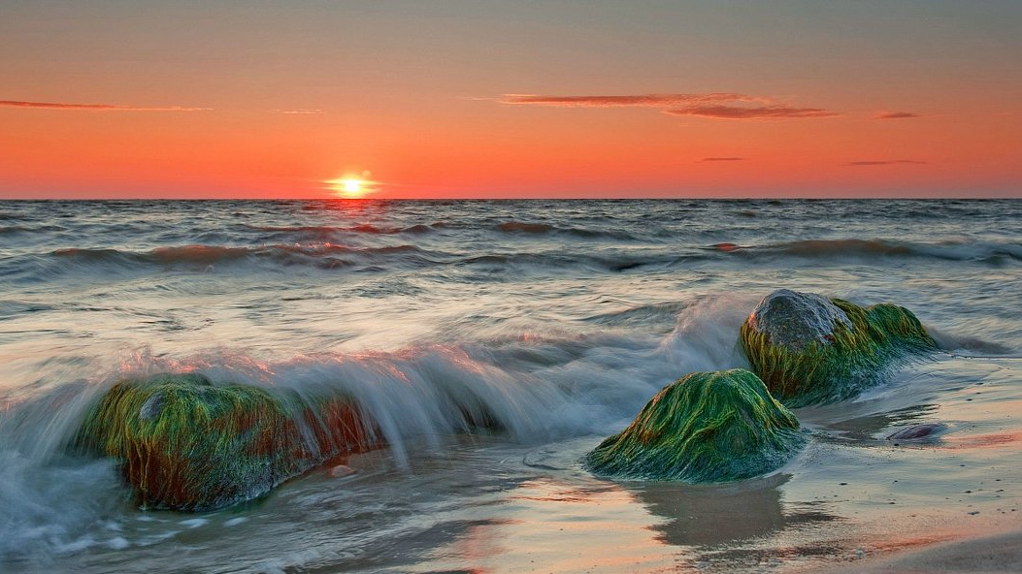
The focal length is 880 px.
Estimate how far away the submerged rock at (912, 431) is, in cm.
454.3
